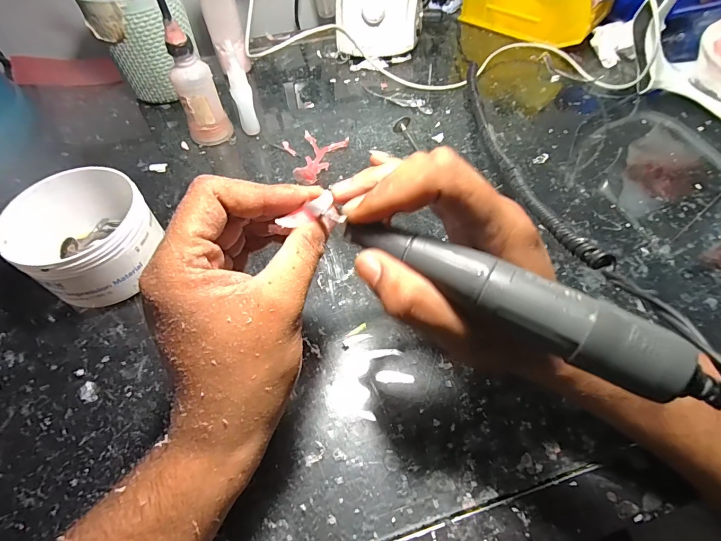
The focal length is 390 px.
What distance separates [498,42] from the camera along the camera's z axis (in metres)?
0.51

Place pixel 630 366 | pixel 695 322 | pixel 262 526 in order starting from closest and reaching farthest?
pixel 630 366 → pixel 262 526 → pixel 695 322

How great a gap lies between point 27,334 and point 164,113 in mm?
274

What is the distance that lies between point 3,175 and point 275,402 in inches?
15.15

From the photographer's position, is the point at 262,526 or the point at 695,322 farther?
the point at 695,322

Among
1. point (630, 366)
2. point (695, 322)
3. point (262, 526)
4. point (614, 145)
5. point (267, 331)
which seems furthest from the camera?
point (614, 145)

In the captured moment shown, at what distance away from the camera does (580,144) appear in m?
0.40

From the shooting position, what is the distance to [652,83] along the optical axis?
16.48 inches

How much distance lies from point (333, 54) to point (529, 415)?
0.47 m

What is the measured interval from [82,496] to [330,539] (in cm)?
14.6

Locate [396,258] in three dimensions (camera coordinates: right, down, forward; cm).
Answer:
(1.6, -0.5, 17.3)

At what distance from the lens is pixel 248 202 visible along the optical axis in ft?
0.60

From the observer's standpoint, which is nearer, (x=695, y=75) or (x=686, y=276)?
(x=686, y=276)

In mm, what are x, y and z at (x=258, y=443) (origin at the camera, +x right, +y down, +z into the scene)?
(-47, 80, 179)

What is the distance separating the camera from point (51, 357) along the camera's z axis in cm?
27.2

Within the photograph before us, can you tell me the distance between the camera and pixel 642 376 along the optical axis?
0.14 meters

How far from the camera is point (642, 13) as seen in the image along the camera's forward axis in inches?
15.15

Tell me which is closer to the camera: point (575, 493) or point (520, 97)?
point (575, 493)

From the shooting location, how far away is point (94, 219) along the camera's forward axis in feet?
1.07

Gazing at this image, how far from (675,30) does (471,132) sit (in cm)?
39.2

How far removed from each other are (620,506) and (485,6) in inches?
22.31

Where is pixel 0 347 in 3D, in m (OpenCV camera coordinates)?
(-0.258, 0.055, 0.277)

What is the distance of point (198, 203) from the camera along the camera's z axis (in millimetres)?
169
